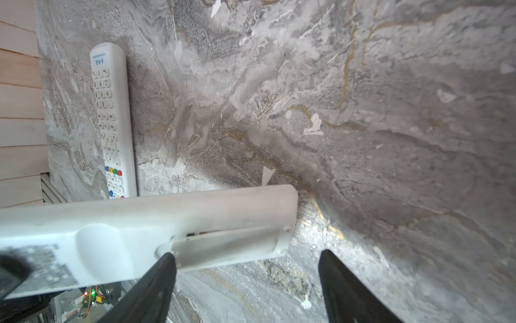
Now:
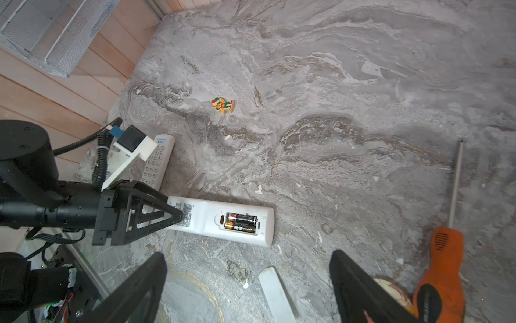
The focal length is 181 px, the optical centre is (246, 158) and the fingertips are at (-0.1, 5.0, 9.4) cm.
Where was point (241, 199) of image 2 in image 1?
[272, 152]
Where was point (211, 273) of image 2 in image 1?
[241, 274]
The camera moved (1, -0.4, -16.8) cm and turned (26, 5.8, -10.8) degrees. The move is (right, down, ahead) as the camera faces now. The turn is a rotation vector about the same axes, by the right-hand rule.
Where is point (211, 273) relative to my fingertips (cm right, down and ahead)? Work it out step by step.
Same point in image 1: (241, 274)
Lens distortion: small
Corrected for the turn = (241, 274) rotated by (-26, -5.8, 10.8) degrees = (166, 451)
Parallax in y = 451 - 273 = 178 px
Pixels from centre = 451 - 158 = 293 px
Depth = (focal length · move down - pixels from centre · move ahead) / parallax = (181 · (-0.4) - 293 · (-16.8)) / 178 = (-72.4 - (-4922.4)) / 178 = 4850 / 178 = 27.2 cm
Right of the camera ≈ -5.2 cm
Down from the camera ≈ 16.2 cm
From the fingertips = (right, down, depth) - fingertips = (-5.2, 16.2, 27.2) - (-0.1, 5.0, 9.4) = (-5.1, 11.2, 17.8) cm
Between the fingers? no
